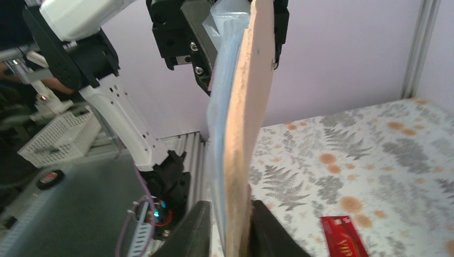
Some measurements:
### can u tell if the red credit card is left or right of gripper
Right

### The red credit card relative to the end effector axis, up/down, as seen from the wrist camera in cm?
Down 30 centimeters

### What distance along the pointing axis separates the jaws from the red credit card in cm?
22 centimeters

